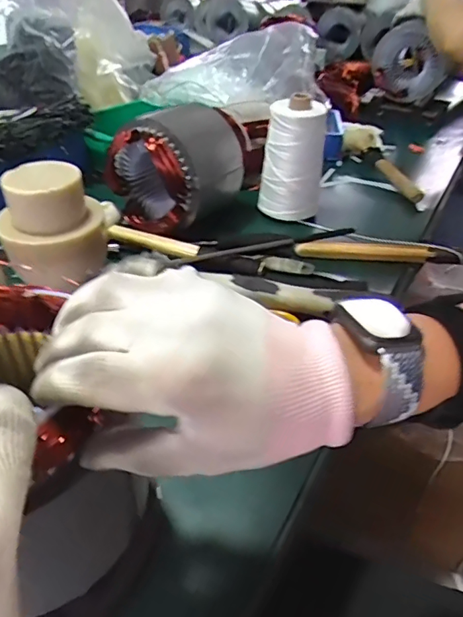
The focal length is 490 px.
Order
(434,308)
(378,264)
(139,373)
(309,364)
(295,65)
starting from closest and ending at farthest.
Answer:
(139,373)
(309,364)
(434,308)
(378,264)
(295,65)

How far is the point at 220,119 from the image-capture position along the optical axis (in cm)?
67.0

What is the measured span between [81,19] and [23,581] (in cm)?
102.6

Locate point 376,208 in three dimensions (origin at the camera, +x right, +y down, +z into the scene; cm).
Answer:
(24.8, -17.2, 83.4)

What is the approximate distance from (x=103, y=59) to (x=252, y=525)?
936 millimetres

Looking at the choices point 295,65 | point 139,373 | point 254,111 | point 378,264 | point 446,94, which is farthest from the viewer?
point 446,94

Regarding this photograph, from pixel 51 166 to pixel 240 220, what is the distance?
1.060 feet

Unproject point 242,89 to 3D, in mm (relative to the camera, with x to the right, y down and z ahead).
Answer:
(21, -416, 924)

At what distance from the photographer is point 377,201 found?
850 millimetres

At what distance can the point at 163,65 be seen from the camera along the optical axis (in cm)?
112.9

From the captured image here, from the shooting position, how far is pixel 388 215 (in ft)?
2.69

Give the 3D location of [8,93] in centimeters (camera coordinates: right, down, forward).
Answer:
(-36.2, -34.9, 78.8)

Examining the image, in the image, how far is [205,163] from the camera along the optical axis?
0.71 metres

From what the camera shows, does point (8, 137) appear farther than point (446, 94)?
No

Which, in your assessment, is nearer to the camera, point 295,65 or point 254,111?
point 254,111

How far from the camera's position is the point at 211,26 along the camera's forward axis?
192.1cm

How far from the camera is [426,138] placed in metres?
1.25

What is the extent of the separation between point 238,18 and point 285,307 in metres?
1.68

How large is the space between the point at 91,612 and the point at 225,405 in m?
0.20

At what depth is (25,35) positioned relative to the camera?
0.78 m

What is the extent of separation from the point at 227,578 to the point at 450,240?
1.15 meters

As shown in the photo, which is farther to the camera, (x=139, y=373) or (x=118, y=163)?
(x=118, y=163)

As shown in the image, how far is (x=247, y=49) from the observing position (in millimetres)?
968
